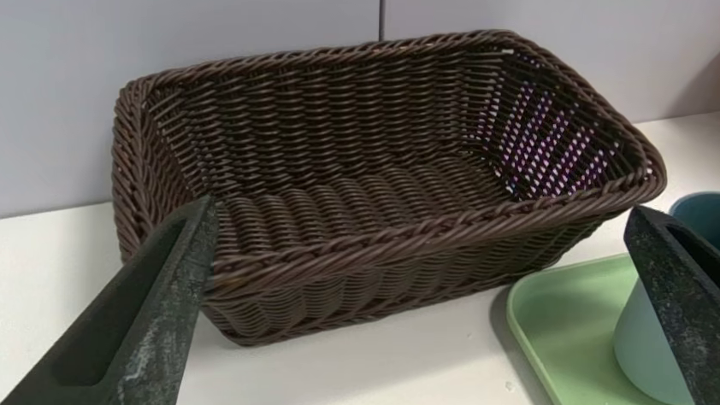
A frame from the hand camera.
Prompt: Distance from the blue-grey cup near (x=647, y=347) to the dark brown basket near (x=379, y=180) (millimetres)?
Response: 227mm

